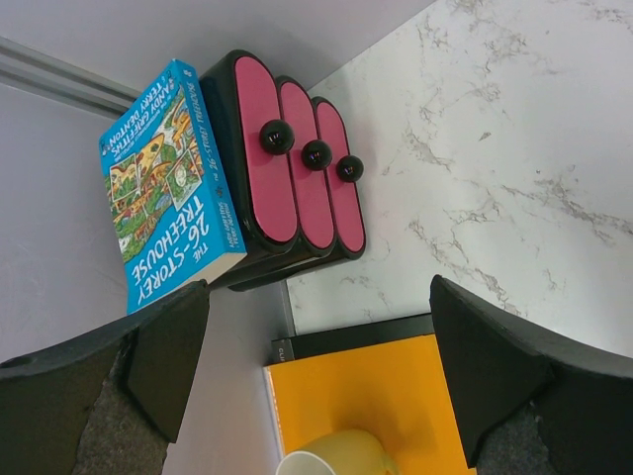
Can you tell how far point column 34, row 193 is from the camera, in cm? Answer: The camera is 36.3 centimeters from point column 34, row 193.
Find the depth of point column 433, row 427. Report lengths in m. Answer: It's 0.380 meters away.
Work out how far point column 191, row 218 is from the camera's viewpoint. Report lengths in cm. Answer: Maybe 30.7 centimeters.
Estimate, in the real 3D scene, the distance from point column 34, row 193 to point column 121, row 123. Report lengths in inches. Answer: Straight line: 4.1 inches.
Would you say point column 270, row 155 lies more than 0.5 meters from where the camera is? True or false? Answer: false
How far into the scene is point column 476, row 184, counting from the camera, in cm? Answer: Looks like 38.0 centimeters.
